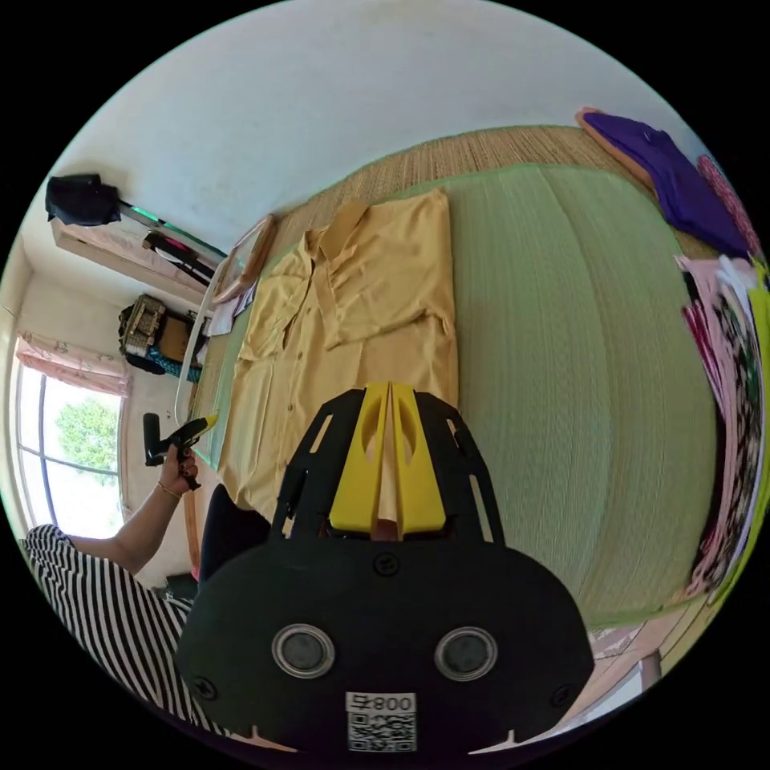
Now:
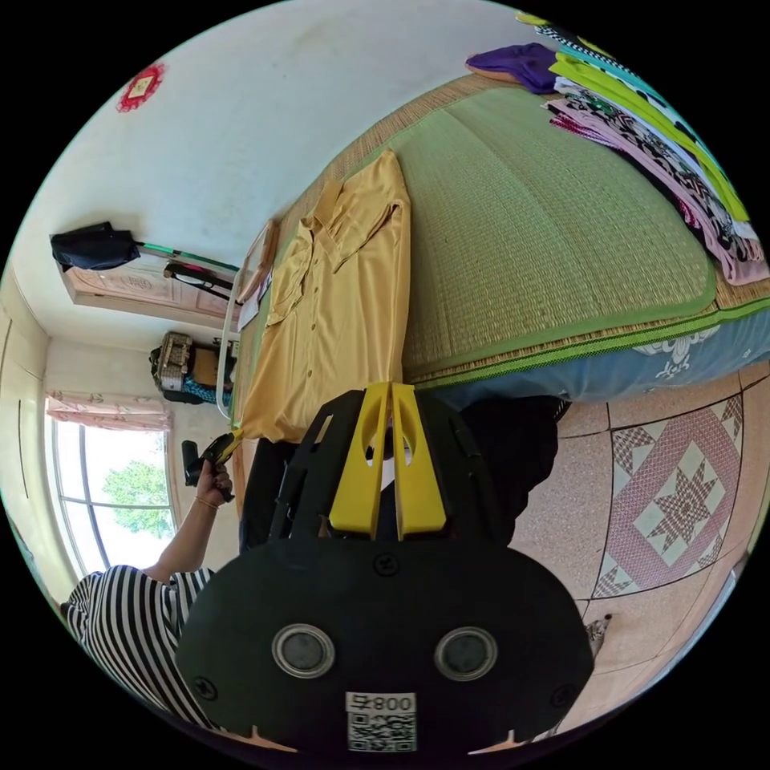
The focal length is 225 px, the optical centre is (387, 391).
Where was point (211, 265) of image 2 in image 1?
[194, 243]
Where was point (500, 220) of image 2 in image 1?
[553, 474]
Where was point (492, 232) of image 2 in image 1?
[536, 486]
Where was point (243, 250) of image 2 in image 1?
[232, 238]
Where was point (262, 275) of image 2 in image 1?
[243, 287]
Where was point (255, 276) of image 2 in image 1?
[235, 285]
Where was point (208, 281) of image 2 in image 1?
[188, 263]
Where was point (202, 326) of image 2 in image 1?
[177, 297]
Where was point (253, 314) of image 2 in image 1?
[225, 329]
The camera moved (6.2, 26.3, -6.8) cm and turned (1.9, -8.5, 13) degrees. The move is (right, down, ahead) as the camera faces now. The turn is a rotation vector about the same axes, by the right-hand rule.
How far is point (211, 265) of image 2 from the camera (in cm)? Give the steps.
Match in image 1: (194, 243)
Lens distortion: too large to triangulate
Depth by eye ≈ 97.3 cm
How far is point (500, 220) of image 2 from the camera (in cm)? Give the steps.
Match in image 1: (553, 474)
Lens distortion: too large to triangulate
Depth by eye ≈ 21.7 cm
